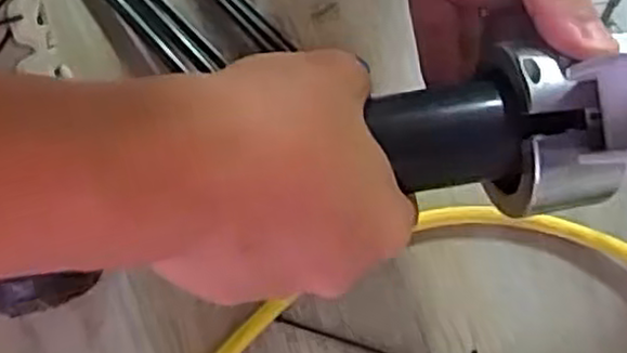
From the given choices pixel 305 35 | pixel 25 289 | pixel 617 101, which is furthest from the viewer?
pixel 305 35

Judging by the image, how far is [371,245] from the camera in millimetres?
268

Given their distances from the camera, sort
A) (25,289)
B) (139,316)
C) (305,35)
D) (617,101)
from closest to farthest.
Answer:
(617,101) → (25,289) → (139,316) → (305,35)

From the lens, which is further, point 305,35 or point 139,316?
point 305,35

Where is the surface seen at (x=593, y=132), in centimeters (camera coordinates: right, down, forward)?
(10.1, -1.6, 28.7)

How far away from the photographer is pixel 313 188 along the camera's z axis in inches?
9.70

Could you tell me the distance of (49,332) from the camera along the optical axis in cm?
41.1

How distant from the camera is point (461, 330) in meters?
0.415

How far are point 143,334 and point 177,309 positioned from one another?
0.072 feet

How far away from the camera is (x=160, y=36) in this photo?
463 millimetres

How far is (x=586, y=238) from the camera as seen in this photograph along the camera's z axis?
1.419 feet

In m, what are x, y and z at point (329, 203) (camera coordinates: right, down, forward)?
(0.005, 0.008, 0.251)

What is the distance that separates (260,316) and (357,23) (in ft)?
0.601

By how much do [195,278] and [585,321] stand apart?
0.243m

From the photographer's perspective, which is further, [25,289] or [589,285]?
[589,285]

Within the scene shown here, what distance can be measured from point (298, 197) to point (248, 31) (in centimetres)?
24.2

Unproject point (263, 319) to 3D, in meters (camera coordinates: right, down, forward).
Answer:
(-0.026, 0.074, 0.407)

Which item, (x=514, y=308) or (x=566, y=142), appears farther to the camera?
(x=514, y=308)

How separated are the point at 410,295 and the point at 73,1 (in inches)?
10.61

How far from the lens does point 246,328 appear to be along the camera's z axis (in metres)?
0.404

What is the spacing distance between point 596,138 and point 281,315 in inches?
7.60

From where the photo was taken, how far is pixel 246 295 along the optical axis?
0.940 ft

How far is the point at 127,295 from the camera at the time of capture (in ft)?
1.390
